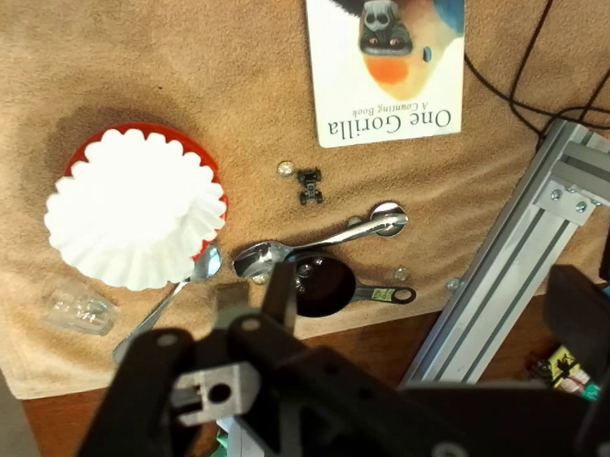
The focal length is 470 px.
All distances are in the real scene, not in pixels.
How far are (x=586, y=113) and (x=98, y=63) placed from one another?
0.533m

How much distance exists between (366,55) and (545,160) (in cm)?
24.4

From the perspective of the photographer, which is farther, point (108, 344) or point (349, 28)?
point (108, 344)

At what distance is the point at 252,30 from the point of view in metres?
0.454

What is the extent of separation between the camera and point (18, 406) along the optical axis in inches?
57.22

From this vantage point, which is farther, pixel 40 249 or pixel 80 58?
pixel 40 249

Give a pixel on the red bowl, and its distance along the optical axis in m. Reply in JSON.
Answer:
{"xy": [190, 145], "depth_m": 0.451}

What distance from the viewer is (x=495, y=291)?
56.8 cm

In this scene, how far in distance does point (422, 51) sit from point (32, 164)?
1.322 feet

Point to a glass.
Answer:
(80,311)

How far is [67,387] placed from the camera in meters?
0.569

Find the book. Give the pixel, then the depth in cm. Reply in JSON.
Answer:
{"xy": [387, 76], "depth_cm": 47.8}

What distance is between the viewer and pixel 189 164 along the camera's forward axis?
1.401 feet

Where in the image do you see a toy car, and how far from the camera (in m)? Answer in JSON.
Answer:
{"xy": [309, 186], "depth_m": 0.514}

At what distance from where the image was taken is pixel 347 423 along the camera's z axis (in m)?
0.078

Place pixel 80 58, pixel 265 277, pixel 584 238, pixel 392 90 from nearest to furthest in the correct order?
pixel 80 58
pixel 392 90
pixel 265 277
pixel 584 238

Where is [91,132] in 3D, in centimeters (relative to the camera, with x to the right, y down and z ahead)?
(-20.7, -9.3, 46.8)

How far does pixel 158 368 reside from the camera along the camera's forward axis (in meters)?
0.099

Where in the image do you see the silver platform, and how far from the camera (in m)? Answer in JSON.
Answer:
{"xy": [502, 286], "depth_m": 0.566}

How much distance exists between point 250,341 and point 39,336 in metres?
0.524

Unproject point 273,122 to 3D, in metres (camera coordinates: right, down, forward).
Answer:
(-0.032, -0.111, 0.489)

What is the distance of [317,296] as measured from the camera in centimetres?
56.3
